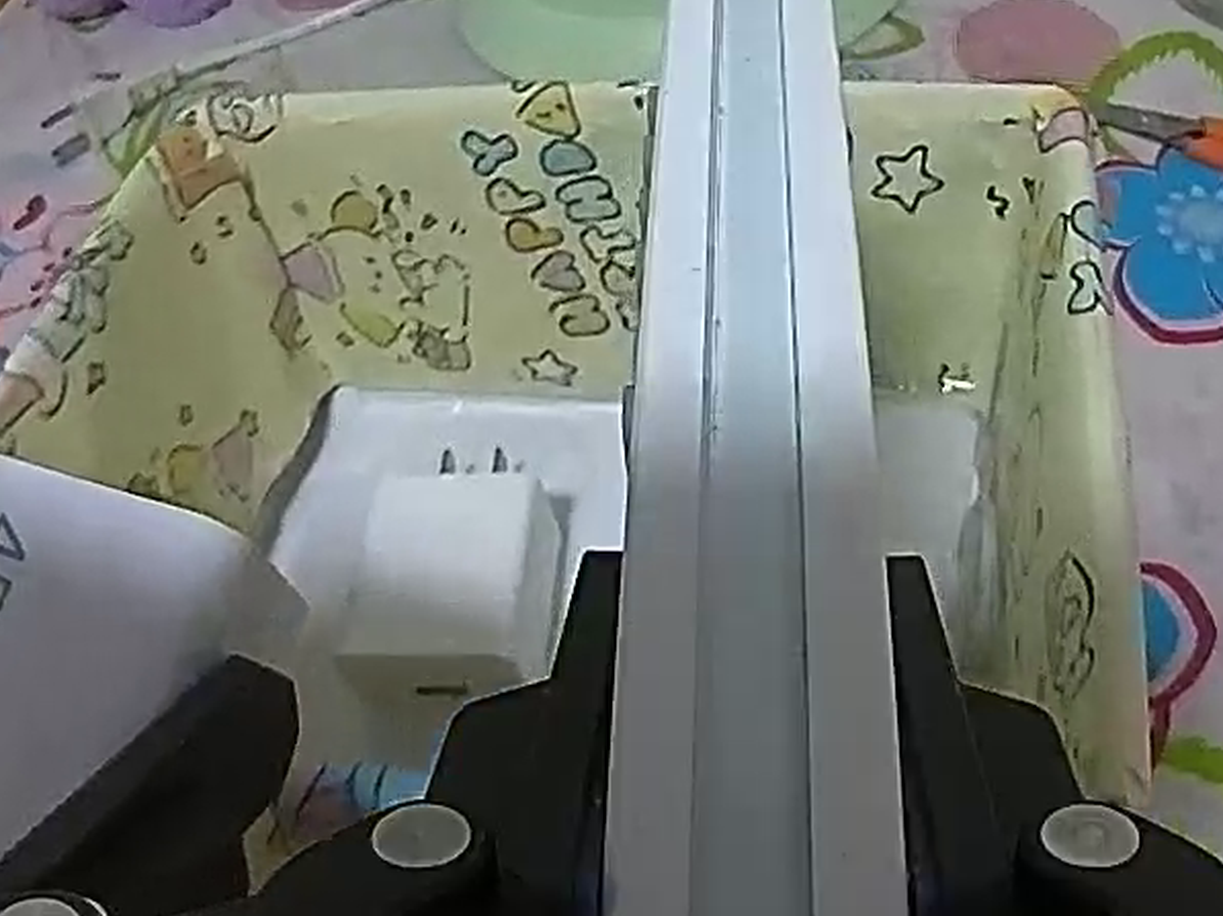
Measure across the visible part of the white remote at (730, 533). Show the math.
True size ~ 2.0 cm
Opposite edges: (625, 533), (883, 533)
Size in pixels = 883 - 625 = 258 px
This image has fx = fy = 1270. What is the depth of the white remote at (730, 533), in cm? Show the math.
Distance = focal length * true size / size in pixels = 1270 * 2.0 / 258 = 9.8 cm
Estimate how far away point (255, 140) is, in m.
0.263
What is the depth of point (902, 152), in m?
0.246
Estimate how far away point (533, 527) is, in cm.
25.8
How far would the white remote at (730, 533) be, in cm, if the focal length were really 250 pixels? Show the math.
Distance = focal length * true size / size in pixels = 250 * 2.0 / 258 = 1.9 cm
